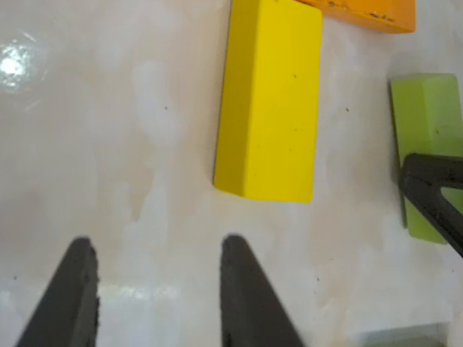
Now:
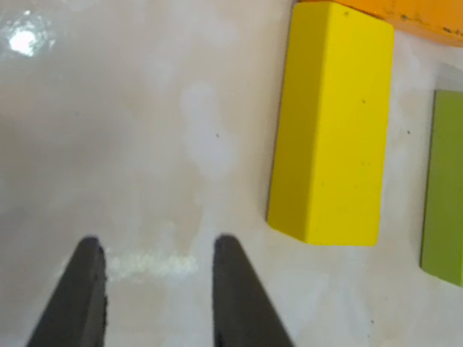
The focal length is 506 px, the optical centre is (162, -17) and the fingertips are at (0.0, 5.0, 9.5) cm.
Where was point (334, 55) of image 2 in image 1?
[266, 35]
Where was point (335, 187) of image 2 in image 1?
[270, 149]
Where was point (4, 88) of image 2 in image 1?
out of view
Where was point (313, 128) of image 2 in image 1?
[249, 98]
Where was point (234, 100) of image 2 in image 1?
[180, 76]
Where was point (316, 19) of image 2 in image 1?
[249, 4]
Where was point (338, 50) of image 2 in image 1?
[270, 31]
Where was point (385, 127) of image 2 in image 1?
[317, 99]
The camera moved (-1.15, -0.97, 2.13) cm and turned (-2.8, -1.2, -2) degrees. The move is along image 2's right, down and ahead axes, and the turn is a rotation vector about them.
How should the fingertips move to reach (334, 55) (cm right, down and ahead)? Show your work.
Same point in image 1: (266, 35)
Lens distortion: small
Without the rotation = (266, 35) rotated by (2.8, 1.2, 2) degrees = (275, 14)
Shift in x = 275 − 334 = -59 px
Pixels from centre = 275 − 162 = 113 px
Depth = (focal length × move right − pixels from centre × move ahead) / shift = (506 × (-1.15) − 113 × 2.13) / (-59) = (-581.9 − 240.69) / (-59) = -822.59 / (-59) = 13.9 cm
Right of the camera ≈ 4.7 cm
Down from the camera ≈ 1.8 cm
From the fingertips = (right, down, depth) − fingertips = (4.7, 1.8, 13.9) − (0.0, 5.0, 9.5) = (4.7, -3.2, 4.4) cm
Between the fingers? no
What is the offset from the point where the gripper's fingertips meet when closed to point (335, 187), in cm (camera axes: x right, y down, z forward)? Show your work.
Same point in image 1: (270, 149)
Lens distortion: small
Without the rotation = (270, 149) rotated by (2.8, 1.2, 2) degrees = (274, 126)
Shift in x = 274 − 335 = -61 px
Pixels from centre = 274 − 162 = 112 px
Depth = (focal length × move right − pixels from centre × move ahead) / shift = (506 × (-1.15) − 112 × 2.13) / (-61) = (-581.9 − 238.56) / (-61) = -820.46 / (-61) = 13.5 cm
Right of the camera ≈ 4.6 cm
Down from the camera ≈ 5.1 cm
From the fingertips = (right, down, depth) − fingertips = (4.6, 5.1, 13.5) − (0.0, 5.0, 9.5) = (4.6, 0.1, 4.0) cm
Between the fingers? no
